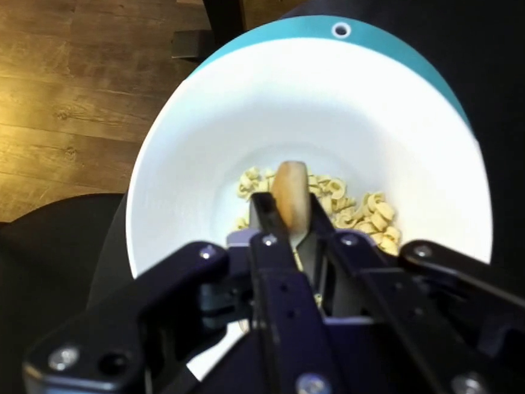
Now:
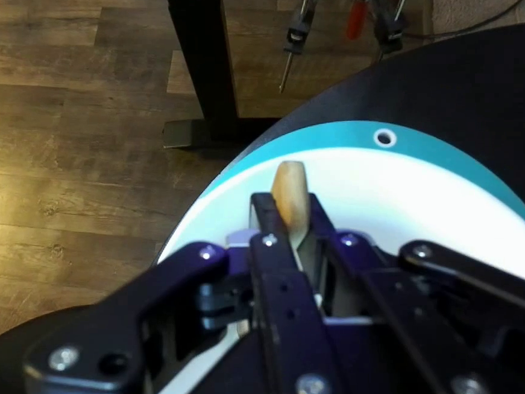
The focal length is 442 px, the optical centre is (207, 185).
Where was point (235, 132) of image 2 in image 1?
hidden
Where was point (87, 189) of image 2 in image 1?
[98, 96]
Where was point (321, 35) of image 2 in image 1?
out of view
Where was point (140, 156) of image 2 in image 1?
[149, 66]
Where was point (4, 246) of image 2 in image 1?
[21, 147]
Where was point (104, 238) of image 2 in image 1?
[114, 143]
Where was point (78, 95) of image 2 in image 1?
[89, 1]
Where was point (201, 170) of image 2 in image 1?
hidden
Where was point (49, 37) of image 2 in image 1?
out of view
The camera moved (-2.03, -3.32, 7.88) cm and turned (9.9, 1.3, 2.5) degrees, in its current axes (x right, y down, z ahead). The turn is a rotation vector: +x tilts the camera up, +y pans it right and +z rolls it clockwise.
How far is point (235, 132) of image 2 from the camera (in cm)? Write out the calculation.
In image 1: hidden, so can't triangulate
Depth ≈ 115.5 cm
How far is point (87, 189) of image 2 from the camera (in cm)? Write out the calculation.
In image 1: (98, 96)
Lens distortion: small
With the camera's turn undone = (98, 96) rotated by (-9.9, -1.3, -2.5) degrees = (87, 178)
Parallax in y = 178 - 189 = -11 px
Pixels from centre = 178 - 185 = -7 px
Depth = (focal length · move down - pixels from centre · move ahead) / parallax = (442 · (-3.32) - (-7) · 7.88) / (-11) = (-1467.44 - (-55.16)) / (-11) = -1412.28 / (-11) = 128.4 cm
